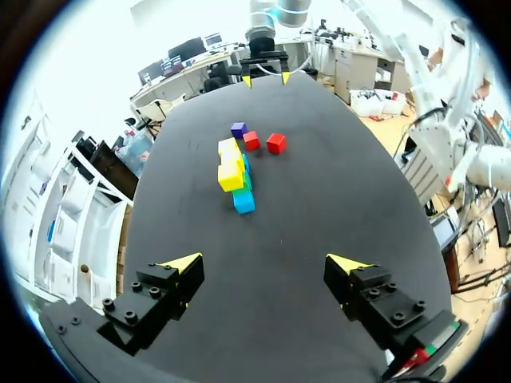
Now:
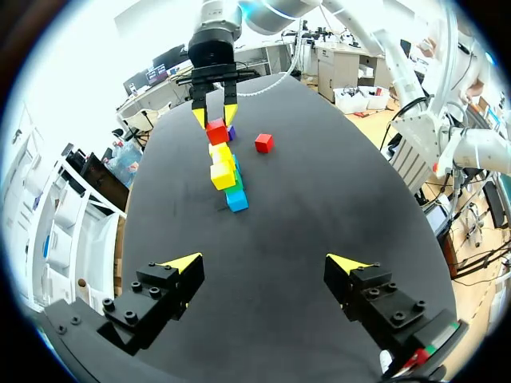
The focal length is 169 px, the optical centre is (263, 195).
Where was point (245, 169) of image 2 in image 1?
[255, 169]
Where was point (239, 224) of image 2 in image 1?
[245, 227]
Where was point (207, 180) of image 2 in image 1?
[214, 179]
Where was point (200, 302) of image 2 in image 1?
[200, 301]
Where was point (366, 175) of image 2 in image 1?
[378, 185]
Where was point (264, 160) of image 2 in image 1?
[275, 161]
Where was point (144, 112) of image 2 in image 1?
[157, 103]
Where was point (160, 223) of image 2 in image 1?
[165, 219]
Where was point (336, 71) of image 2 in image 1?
[353, 72]
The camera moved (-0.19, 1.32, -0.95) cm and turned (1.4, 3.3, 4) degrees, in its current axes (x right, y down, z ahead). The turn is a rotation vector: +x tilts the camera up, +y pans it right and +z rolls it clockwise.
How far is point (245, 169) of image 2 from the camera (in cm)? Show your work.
Same point in image 1: (255, 169)
Lens distortion: small
Without the rotation = (255, 169) rotated by (-1.4, -3.3, -4) degrees = (244, 174)
Shift in y = 174 - 169 = 5 px, too small to triangulate
Estimated depth ≈ 36.3 cm
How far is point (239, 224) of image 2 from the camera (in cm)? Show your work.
Same point in image 1: (245, 227)
Lens distortion: small
Without the rotation = (245, 227) rotated by (-1.4, -3.3, -4) degrees = (237, 233)
Shift in y = 233 - 224 = 9 px, too small to triangulate
Estimated depth ≈ 29.6 cm
